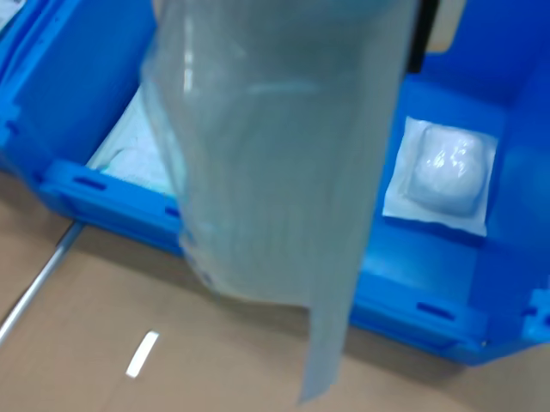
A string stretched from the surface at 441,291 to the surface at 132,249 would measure 20.7cm.
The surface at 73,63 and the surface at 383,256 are 23.4cm apart.
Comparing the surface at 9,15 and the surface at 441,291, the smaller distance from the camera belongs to the surface at 441,291.
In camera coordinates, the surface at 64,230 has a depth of 36.2cm.
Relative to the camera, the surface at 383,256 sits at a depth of 36.2cm.
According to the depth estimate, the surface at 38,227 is 36.2cm from the camera.
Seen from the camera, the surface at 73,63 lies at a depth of 32.5cm.
